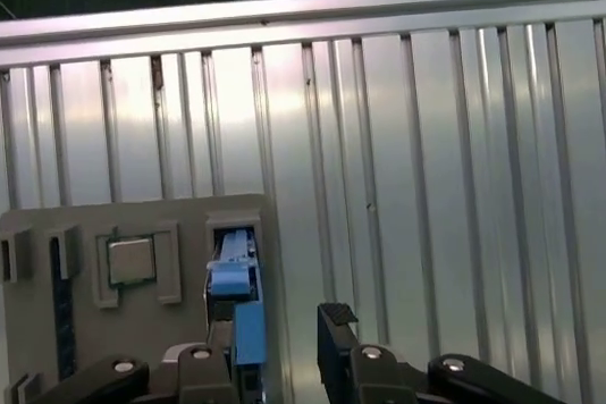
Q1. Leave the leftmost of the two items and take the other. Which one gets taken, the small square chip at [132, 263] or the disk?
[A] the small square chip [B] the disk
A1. B

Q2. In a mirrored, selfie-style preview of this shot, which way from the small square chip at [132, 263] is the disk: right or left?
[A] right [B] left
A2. B

